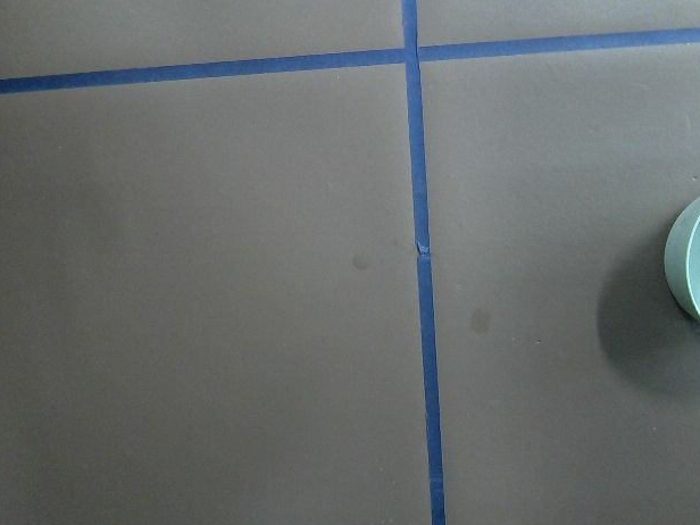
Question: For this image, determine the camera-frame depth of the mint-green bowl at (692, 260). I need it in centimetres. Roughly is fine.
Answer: 35 cm

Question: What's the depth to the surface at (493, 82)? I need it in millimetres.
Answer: 356 mm

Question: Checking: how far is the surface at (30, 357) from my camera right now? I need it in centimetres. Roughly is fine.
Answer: 37 cm

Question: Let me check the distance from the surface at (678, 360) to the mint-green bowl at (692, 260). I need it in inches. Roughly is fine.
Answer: 3 in

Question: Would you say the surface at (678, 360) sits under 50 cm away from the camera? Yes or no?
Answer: yes

